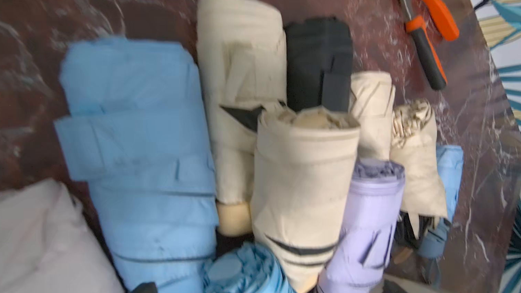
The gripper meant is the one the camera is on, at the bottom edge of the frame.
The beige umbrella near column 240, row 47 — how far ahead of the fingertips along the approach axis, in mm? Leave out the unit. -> 107
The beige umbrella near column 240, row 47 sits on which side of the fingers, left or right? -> left
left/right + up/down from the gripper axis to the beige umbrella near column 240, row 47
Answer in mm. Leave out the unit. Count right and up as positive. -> (-17, 81)
